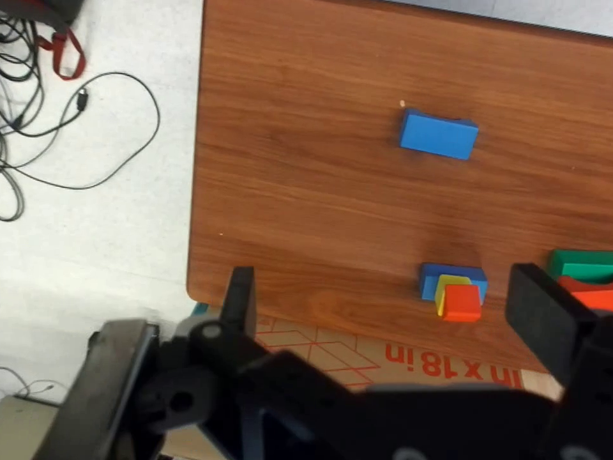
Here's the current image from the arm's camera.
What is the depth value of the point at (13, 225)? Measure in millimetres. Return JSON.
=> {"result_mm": 1587}
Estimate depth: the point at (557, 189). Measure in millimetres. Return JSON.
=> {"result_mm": 436}
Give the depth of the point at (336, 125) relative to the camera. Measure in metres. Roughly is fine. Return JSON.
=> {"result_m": 0.44}
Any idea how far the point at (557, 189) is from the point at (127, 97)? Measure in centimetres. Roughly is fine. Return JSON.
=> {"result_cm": 120}
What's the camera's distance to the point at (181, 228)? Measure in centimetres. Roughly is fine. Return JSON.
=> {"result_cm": 150}
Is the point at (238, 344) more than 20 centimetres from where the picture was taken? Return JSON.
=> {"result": false}
